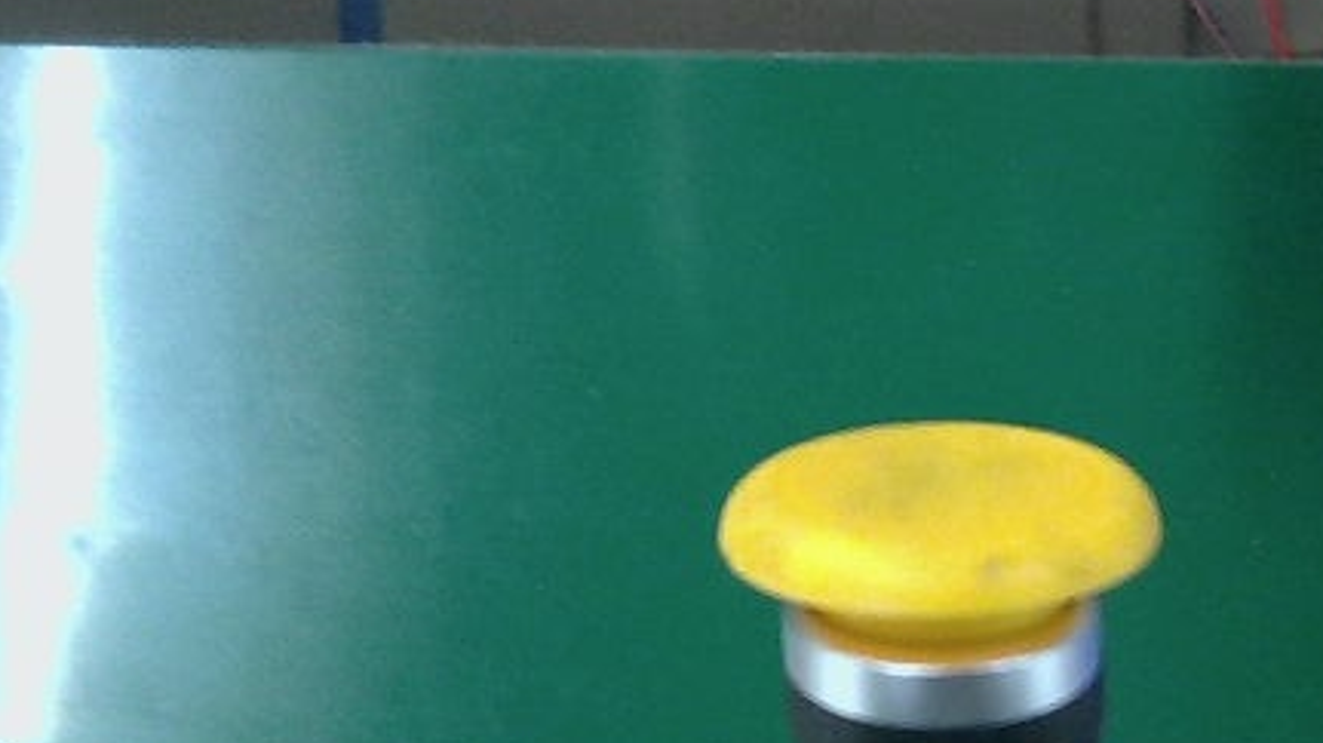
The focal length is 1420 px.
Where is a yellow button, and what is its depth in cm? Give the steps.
Pixel: (934, 538)
Opposite edges: (723, 550), (1161, 527)
Apparent size = √((1161 - 723)² + (550 - 527)²) = 439 px
Actual size ≈ 4.3 cm
Distance from the camera = focal length × actual size / apparent size = 1420 × 4.3 / 439 = 13.9 cm
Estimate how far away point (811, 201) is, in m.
0.266
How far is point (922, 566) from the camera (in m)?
0.130
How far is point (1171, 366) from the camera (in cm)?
27.3
